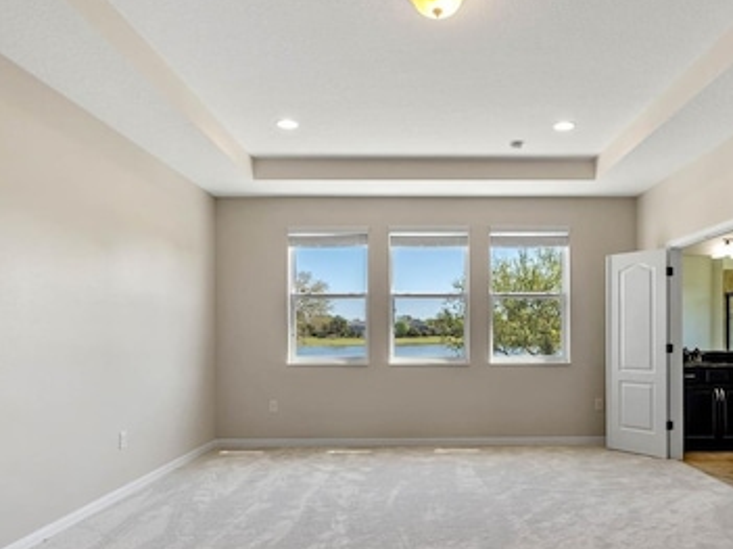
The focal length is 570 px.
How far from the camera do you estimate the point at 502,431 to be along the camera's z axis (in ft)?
19.3

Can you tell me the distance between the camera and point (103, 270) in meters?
4.28

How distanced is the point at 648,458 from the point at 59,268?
16.7 ft

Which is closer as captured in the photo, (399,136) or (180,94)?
(180,94)

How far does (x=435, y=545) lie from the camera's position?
10.1ft

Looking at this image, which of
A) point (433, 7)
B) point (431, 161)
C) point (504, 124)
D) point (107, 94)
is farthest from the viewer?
point (431, 161)

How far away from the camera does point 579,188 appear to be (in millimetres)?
5753

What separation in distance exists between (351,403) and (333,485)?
5.39ft

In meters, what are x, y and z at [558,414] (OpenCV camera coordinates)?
(2.10, 1.53, 5.84)

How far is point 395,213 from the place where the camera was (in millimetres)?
6264

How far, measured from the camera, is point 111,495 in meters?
4.19

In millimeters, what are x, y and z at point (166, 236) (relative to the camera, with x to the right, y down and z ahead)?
(-1711, -297, 5281)

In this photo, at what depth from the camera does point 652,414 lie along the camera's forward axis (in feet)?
16.9

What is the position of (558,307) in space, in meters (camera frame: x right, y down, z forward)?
(2.15, 0.38, 6.07)

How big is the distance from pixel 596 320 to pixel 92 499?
4.90m

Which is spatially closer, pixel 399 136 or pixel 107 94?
pixel 107 94

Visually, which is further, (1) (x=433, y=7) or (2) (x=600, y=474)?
(2) (x=600, y=474)

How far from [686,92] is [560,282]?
2808 mm

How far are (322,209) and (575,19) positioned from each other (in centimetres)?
368

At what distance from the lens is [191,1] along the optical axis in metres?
3.14

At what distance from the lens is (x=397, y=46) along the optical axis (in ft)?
11.4

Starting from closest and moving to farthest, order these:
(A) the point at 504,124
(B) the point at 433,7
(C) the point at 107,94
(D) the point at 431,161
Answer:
(B) the point at 433,7 < (C) the point at 107,94 < (A) the point at 504,124 < (D) the point at 431,161

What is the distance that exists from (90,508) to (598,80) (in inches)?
175
